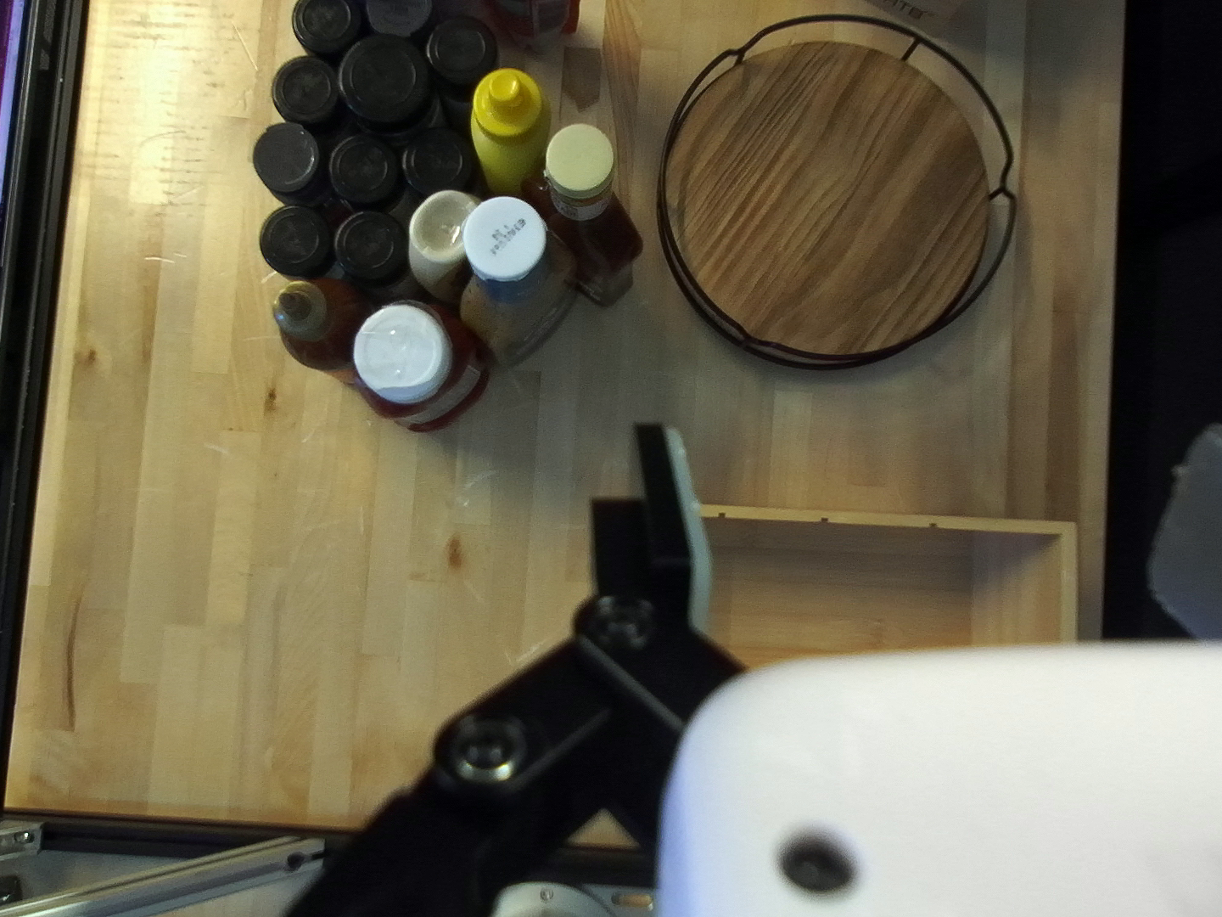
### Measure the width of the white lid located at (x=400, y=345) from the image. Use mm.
55

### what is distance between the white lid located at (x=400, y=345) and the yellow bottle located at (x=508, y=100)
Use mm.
150

